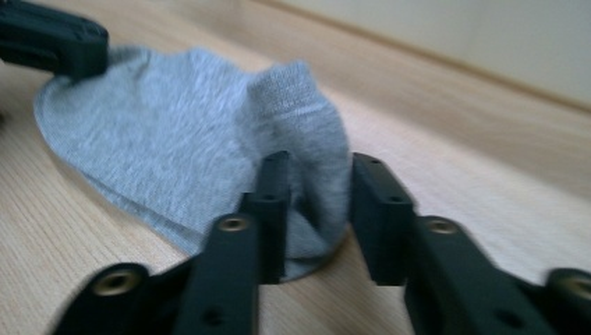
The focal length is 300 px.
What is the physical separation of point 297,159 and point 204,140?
48mm

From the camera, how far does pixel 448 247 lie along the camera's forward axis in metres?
0.062

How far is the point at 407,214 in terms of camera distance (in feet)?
0.234

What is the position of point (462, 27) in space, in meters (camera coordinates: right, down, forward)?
(0.071, -0.060, 0.127)

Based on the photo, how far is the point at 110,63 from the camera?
156 millimetres

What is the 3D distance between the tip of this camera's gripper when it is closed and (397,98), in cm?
6.4

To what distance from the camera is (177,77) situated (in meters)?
0.154

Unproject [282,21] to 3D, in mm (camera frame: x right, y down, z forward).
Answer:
(-7, -90, 186)

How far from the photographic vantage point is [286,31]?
7.10 inches

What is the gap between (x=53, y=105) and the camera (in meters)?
0.138

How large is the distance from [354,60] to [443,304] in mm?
133

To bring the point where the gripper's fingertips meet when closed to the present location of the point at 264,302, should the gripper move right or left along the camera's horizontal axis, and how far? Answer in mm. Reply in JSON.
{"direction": "left", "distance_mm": 19}

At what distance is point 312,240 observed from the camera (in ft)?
0.309

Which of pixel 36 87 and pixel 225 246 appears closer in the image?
pixel 225 246

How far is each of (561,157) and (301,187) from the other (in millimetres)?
103

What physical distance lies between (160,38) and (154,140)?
0.102 metres

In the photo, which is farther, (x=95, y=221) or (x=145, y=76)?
(x=145, y=76)

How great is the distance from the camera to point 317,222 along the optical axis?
0.095 meters

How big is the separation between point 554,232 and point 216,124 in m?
0.130

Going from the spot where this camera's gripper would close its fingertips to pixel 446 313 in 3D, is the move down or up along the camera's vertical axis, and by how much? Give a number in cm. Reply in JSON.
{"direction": "down", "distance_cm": 1.7}

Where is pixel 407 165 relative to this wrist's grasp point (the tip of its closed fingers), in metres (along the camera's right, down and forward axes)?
(0.037, -0.009, 0.011)

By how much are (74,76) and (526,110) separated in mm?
205

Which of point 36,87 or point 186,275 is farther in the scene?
point 36,87

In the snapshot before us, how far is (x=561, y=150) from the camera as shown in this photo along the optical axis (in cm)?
11.8

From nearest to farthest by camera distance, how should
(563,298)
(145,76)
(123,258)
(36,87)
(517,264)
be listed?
(563,298)
(517,264)
(123,258)
(145,76)
(36,87)

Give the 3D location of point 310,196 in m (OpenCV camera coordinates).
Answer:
(0.005, 0.009, 0.095)

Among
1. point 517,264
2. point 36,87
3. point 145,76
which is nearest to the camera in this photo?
point 517,264
